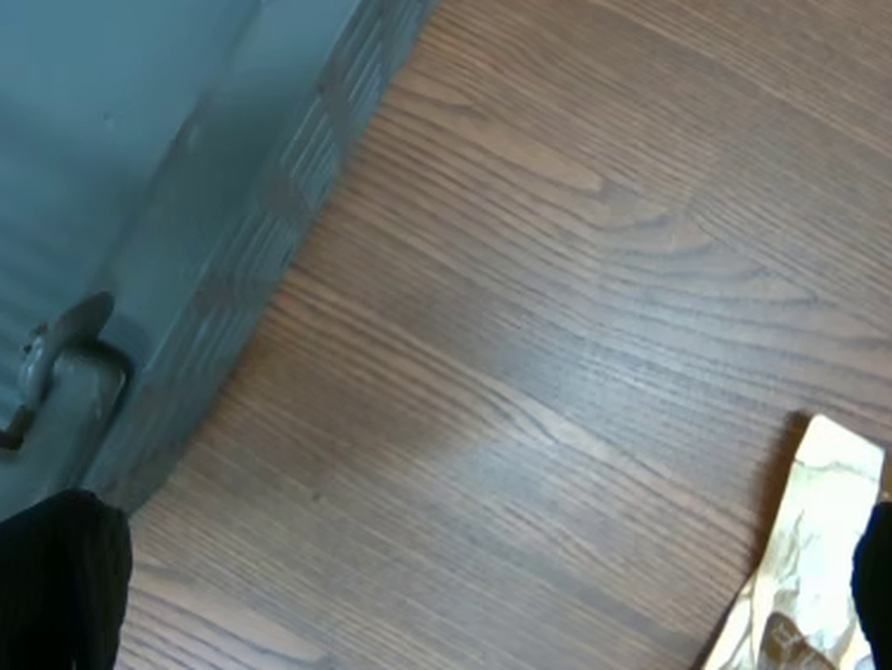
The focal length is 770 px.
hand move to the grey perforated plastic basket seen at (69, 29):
8 inches to the left; 0 inches up; 13 inches forward
